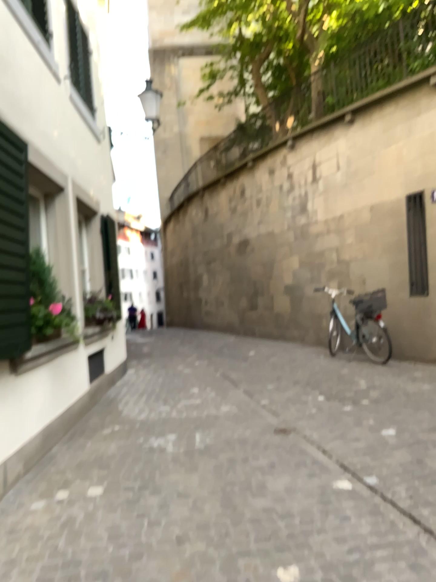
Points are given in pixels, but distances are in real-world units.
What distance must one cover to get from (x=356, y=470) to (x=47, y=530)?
1909mm

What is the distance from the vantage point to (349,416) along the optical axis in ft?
13.1

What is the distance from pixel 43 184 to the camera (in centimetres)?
462

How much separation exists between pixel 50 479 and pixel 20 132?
234 cm

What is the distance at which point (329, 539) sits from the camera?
7.91ft

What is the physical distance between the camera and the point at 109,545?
2385 millimetres

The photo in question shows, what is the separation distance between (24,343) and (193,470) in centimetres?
138

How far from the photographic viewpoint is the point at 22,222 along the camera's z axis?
3154 mm

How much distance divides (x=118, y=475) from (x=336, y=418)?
1.87 m

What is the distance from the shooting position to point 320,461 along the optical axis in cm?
343

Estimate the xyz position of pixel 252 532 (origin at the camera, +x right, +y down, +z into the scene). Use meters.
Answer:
(0.18, 1.25, 2.48)

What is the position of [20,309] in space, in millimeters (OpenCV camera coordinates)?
(-1256, 157, 3143)

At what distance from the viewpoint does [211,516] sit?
2652mm

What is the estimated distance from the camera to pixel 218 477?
3.14 m

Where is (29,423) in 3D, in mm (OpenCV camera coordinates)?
(-1325, 976, 3475)

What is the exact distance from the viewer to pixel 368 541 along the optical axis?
7.85ft
